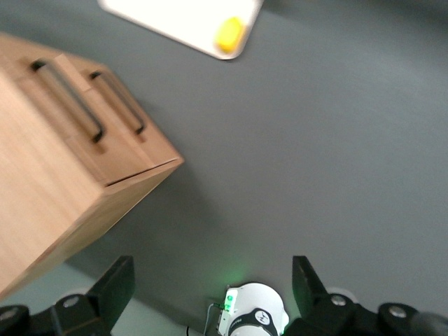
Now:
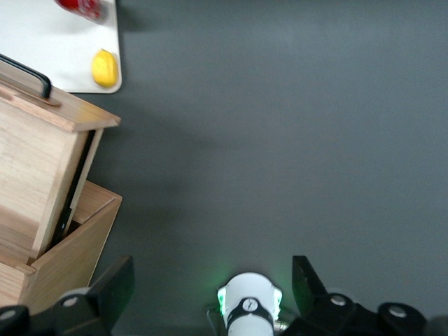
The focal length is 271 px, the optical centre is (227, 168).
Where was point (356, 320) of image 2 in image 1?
on the gripper
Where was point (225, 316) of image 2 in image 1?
[232, 316]
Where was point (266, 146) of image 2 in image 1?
[344, 174]
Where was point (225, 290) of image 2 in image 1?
[236, 291]
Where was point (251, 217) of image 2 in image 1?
[295, 234]
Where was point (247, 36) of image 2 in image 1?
[379, 62]
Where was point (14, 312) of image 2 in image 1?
on the gripper
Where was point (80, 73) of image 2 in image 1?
[204, 29]
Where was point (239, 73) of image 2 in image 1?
[353, 94]
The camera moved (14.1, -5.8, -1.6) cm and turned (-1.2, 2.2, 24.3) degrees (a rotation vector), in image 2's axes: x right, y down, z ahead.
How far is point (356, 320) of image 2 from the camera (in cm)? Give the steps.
Same point in image 1: it moves with the camera, so can't triangulate
Estimated depth ≈ 9.0 cm
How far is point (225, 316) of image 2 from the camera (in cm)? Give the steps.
Same point in image 1: (232, 316)
Lens distortion: small
Without the rotation = (232, 316) rotated by (1.2, -2.2, -24.3) degrees = (280, 296)
Shift in x = 280 − 225 = 55 px
Pixels from centre = 280 − 227 = 53 px
Depth = (focal length × move right − pixels from centre × move ahead) ÷ shift = (271 × 14.1 − 53 × (-1.6)) ÷ 55 = (3821.1 − (-84.8)) ÷ 55 = 3905.9 ÷ 55 = 71.0 cm
